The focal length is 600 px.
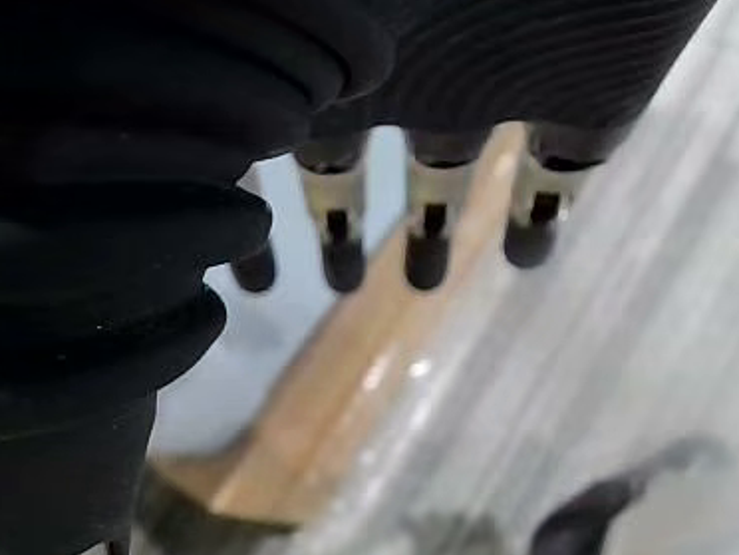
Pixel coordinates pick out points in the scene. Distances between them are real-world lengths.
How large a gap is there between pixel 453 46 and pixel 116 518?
7.9 cm

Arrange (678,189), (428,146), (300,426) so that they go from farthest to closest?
(678,189), (300,426), (428,146)

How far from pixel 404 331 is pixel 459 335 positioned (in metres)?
0.066

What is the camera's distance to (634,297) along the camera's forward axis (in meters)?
0.600

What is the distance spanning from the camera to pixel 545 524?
1.759 ft

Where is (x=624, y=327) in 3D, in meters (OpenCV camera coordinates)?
(0.250, 0.050, 0.591)

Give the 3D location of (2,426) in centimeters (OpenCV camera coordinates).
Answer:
(-3.5, 1.4, 5.5)

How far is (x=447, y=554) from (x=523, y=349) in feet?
0.704

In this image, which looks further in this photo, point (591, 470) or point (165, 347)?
point (591, 470)

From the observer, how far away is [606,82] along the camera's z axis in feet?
0.330

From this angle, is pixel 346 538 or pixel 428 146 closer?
pixel 428 146

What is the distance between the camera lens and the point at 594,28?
8.7 centimetres

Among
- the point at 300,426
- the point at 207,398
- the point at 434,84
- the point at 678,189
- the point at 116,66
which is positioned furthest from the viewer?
the point at 678,189

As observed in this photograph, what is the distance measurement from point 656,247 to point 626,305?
0.219ft

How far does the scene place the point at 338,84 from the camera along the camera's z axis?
0.237ft

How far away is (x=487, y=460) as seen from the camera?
57.1cm

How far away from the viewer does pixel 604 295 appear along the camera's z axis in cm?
60.8

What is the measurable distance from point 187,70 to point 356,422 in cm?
55.9

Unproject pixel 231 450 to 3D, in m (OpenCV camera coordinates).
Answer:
(-0.100, 0.127, 0.425)

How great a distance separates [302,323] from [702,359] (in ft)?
1.259

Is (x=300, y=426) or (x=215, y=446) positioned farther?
(x=300, y=426)

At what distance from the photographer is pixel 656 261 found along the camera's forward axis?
0.609 metres

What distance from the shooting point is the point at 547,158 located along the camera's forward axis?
5.07 inches
